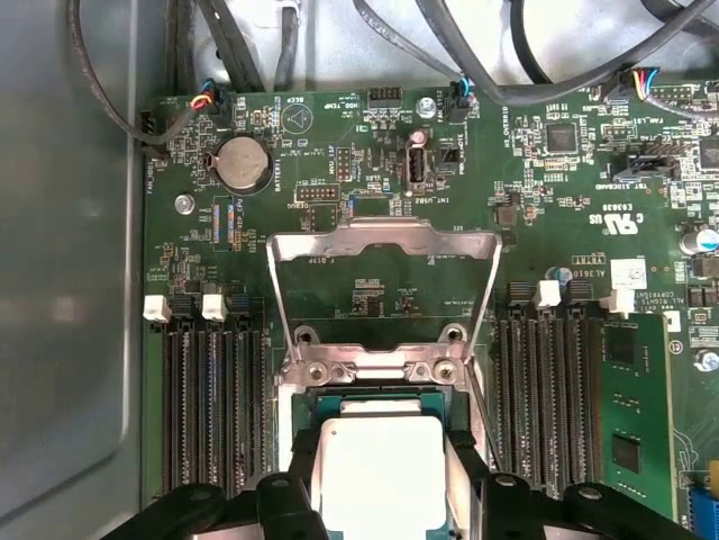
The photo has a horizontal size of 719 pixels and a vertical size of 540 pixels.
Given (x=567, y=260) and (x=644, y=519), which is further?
(x=567, y=260)

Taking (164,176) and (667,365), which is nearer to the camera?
(667,365)

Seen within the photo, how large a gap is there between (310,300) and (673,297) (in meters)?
0.136

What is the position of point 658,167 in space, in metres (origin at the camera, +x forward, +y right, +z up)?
(0.159, 0.109, 0.039)

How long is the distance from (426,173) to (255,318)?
0.085 metres

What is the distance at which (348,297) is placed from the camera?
16.8 cm

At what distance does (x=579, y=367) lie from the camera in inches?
6.34

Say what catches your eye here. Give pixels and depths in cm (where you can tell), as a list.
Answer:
- cpu cover [382,234]
- green motherboard [337,169]: 17.2 cm

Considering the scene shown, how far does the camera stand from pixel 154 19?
0.600 ft

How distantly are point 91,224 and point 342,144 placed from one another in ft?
0.303

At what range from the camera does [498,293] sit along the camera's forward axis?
16.6 centimetres

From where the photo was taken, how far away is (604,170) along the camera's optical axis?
169 millimetres

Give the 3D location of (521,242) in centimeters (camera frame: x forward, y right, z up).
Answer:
(16.8, 6.2, 1.2)

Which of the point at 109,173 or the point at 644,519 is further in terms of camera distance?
the point at 109,173

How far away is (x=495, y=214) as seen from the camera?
0.169m

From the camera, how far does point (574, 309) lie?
15.7 centimetres

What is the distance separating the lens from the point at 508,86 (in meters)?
0.173

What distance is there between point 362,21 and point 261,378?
15.4 cm
